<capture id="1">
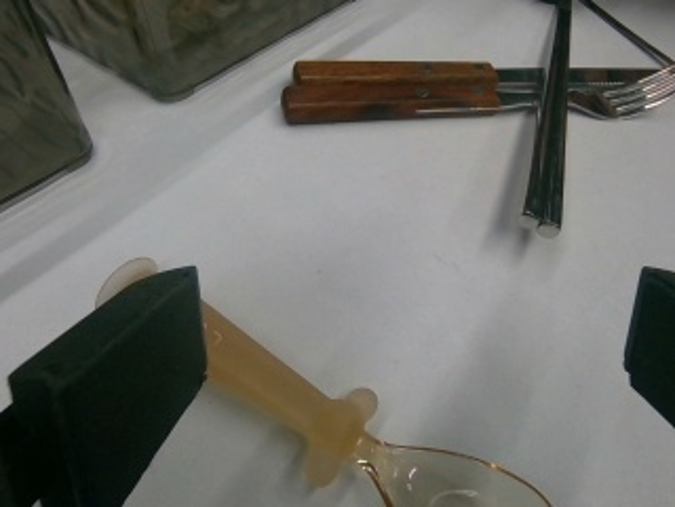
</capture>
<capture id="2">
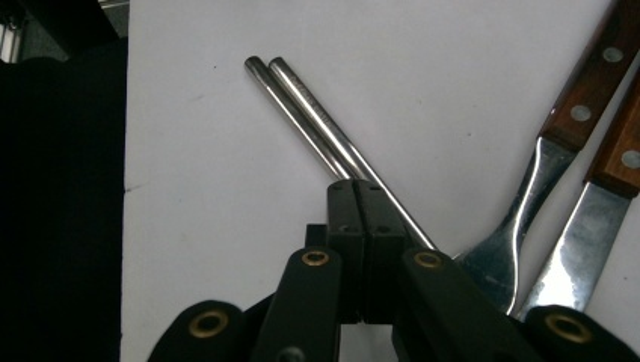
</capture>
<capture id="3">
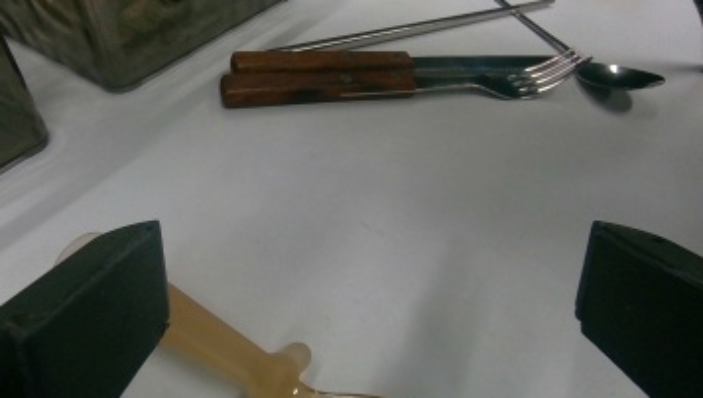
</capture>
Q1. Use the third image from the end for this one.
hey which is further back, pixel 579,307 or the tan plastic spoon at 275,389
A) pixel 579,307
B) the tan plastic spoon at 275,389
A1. A) pixel 579,307

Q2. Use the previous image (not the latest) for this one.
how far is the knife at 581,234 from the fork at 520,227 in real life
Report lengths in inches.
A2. 0.7 inches

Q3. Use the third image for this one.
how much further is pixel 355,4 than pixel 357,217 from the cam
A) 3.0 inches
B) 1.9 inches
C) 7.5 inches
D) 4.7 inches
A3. D) 4.7 inches

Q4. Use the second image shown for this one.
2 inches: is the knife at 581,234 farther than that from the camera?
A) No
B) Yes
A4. B) Yes

